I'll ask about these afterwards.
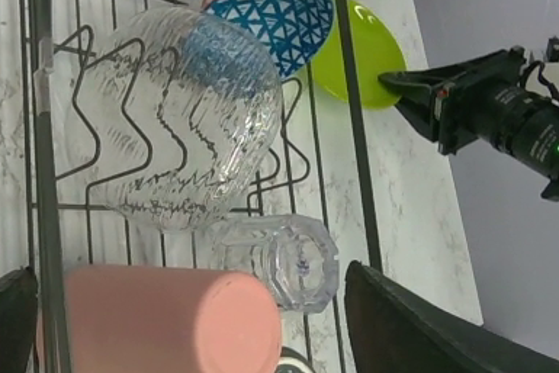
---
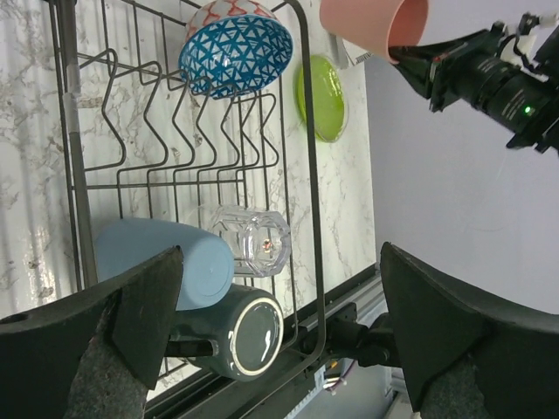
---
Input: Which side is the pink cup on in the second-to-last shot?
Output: Left
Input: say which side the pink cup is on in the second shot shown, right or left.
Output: Right
